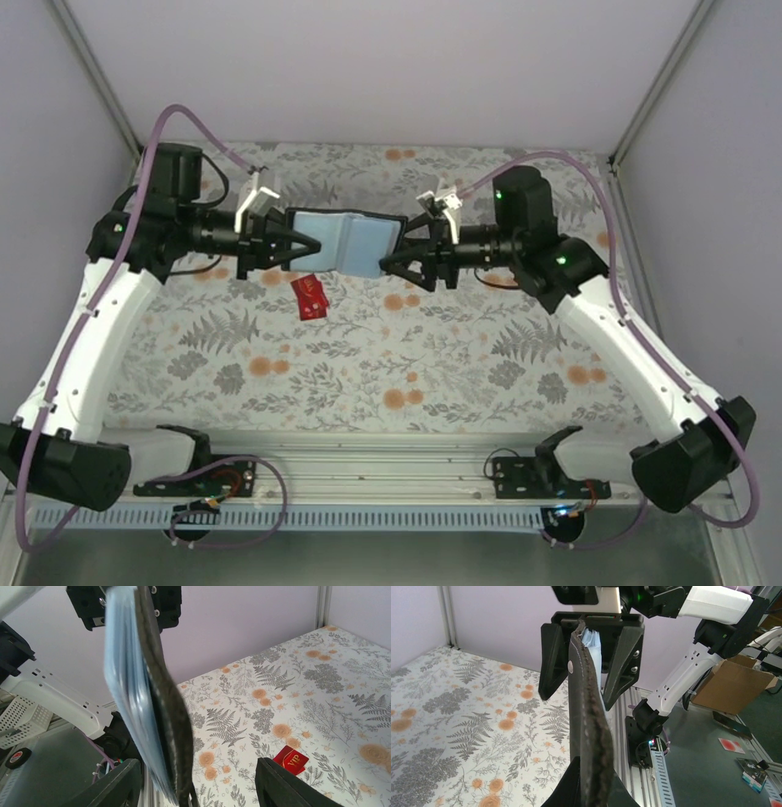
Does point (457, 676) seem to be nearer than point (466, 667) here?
Yes

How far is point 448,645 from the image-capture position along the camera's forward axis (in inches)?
31.60

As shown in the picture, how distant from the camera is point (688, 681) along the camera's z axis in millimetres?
480

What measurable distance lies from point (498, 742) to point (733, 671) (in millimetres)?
893

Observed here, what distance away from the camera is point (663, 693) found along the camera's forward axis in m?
0.515

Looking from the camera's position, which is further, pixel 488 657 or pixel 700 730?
pixel 488 657

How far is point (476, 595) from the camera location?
712 mm

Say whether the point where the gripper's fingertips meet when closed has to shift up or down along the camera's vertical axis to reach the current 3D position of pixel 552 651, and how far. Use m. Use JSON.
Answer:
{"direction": "up", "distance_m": 0.077}

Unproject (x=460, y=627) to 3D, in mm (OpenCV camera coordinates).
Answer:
(-508, -273, 788)

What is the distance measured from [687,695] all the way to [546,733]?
0.609 meters

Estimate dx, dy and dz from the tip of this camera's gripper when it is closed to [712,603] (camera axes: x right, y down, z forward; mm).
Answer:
(209, -190, 236)

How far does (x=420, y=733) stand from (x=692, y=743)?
2.650 ft

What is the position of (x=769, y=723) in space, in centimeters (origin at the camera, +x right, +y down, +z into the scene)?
(237.9, 35.8, 257.4)

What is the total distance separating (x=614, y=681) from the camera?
0.171m

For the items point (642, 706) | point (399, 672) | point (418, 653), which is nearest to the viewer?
point (642, 706)

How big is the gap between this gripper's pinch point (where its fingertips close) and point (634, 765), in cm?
51.1

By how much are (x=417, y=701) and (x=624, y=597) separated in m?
0.607

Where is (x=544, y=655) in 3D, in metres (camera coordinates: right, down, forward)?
(-0.042, -0.039, 0.193)

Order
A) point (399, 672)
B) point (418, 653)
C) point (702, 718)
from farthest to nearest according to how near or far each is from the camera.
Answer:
point (702, 718), point (418, 653), point (399, 672)

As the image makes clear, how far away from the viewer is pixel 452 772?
1.404 ft

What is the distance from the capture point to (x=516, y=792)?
0.431 metres

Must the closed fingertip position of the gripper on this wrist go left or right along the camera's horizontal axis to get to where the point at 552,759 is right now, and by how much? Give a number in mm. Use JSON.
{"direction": "left", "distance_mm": 92}

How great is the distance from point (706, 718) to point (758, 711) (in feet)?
8.934

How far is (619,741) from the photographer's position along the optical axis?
0.624 meters

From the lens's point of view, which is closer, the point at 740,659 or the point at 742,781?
the point at 742,781

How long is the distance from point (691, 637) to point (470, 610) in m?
0.839

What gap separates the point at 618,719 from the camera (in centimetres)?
70.4
